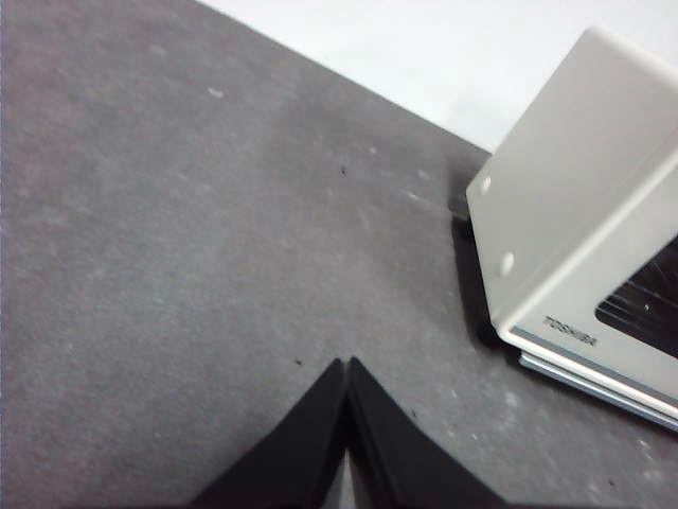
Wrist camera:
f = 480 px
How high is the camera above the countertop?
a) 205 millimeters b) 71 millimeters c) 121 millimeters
a) 205 millimeters
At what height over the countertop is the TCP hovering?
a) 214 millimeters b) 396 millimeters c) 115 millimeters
c) 115 millimeters
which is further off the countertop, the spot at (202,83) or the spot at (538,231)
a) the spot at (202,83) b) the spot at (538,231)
b) the spot at (538,231)
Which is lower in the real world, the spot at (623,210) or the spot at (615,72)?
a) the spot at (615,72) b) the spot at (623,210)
b) the spot at (623,210)
